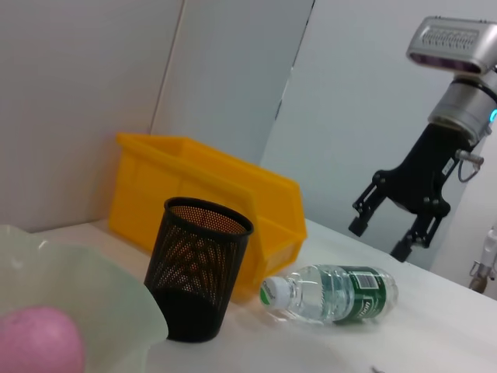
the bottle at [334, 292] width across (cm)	6.1
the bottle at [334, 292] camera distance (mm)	499
